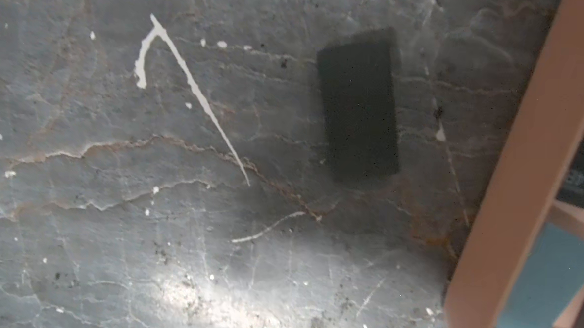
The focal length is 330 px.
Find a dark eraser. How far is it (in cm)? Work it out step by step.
Location: (355, 64)
Edges: (324, 113), (394, 107)
Apparent size = √((394 − 324)² + (113 − 107)²) = 70 px
Real size ≈ 2.8 cm
Distance = focal length × real size / apparent size = 330 × 2.8 / 70 = 13.2 cm
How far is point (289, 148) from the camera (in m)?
0.13
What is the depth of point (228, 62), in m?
0.13
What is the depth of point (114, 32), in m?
0.13
